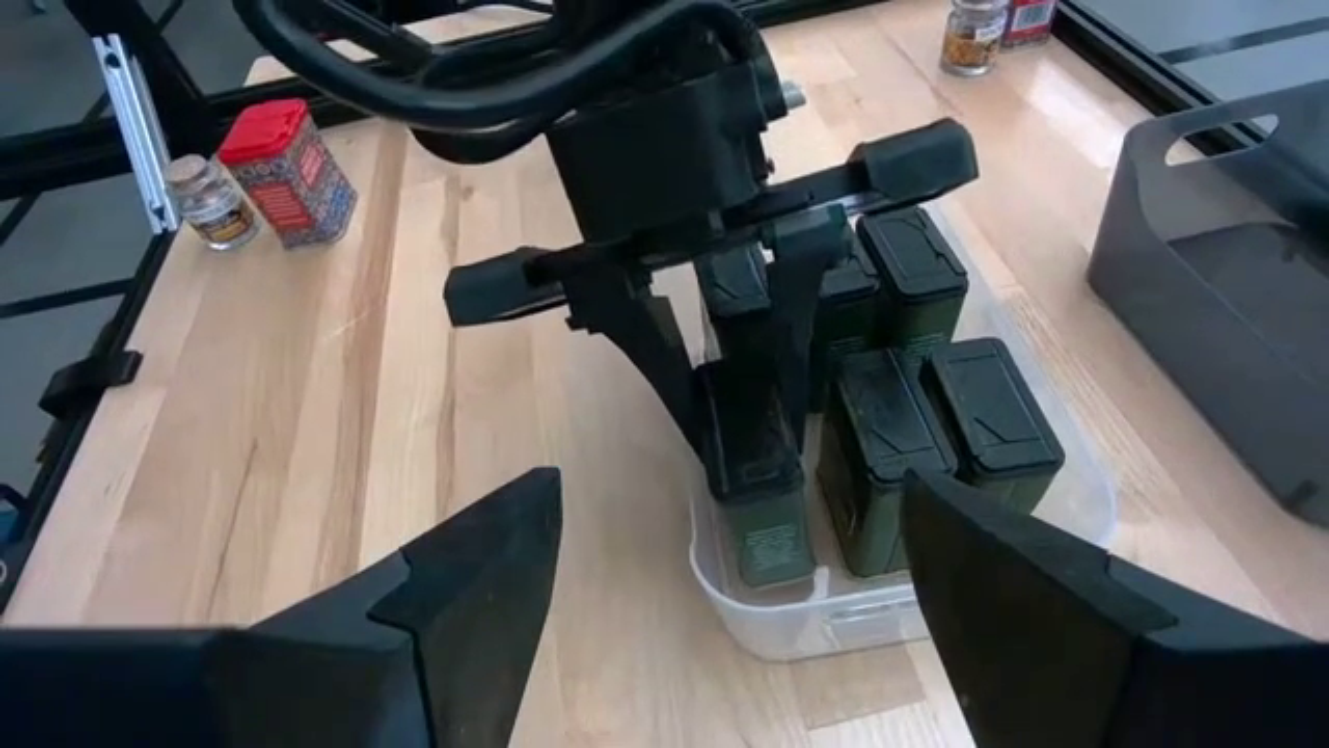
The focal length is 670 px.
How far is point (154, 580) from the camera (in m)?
0.33
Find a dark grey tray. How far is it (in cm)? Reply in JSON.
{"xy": [1211, 248], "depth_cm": 37.4}
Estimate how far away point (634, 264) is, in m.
0.23
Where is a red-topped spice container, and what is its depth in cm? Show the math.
Location: (275, 154)
Edges: (251, 196), (329, 152)
Apparent size = √((329 − 251)² + (196 − 152)²) = 90 px
Physical size ≈ 6.3 cm
Depth = focal length × physical size / apparent size = 670 × 6.3 / 90 = 46.9 cm
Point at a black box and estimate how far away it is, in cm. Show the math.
Location: (1012, 458)
Edges: (946, 346), (1036, 506)
Apparent size = √((1036 − 946)² + (506 − 346)²) = 184 px
Physical size ≈ 6.4 cm
Depth = focal length × physical size / apparent size = 670 × 6.4 / 184 = 23.3 cm
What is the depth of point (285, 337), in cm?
43.3
